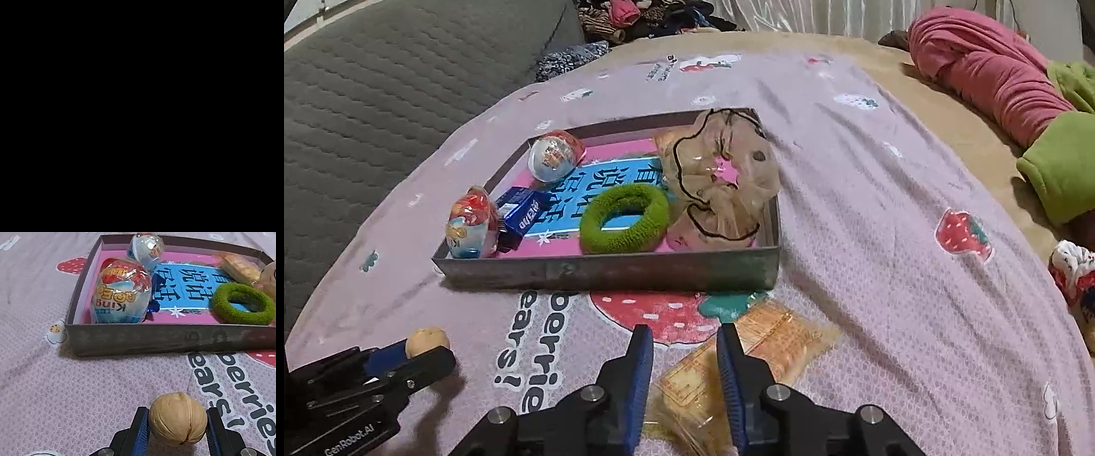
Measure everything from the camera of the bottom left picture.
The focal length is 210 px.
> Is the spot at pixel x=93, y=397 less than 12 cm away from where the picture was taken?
No
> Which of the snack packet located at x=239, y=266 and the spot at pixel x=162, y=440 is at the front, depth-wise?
The spot at pixel x=162, y=440 is closer to the camera.
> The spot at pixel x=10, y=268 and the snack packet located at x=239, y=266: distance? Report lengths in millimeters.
I'd say 377 mm.
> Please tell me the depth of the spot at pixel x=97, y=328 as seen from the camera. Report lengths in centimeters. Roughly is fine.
I'd say 18 cm.
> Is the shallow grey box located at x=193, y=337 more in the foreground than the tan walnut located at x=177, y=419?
No
